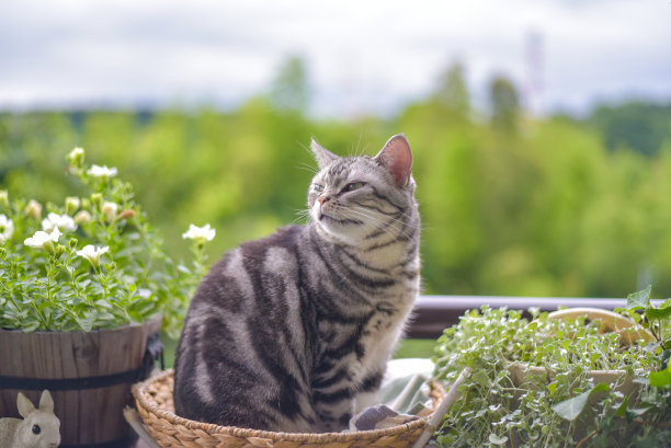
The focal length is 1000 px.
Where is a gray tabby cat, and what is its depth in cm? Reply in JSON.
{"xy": [308, 306], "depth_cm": 120.1}
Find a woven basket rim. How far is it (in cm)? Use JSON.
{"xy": [260, 433], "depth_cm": 103.1}
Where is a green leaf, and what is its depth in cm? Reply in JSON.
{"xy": [577, 402], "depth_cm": 95.9}
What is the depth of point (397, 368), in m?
1.323
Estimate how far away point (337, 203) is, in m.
1.205
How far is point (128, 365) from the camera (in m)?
1.168
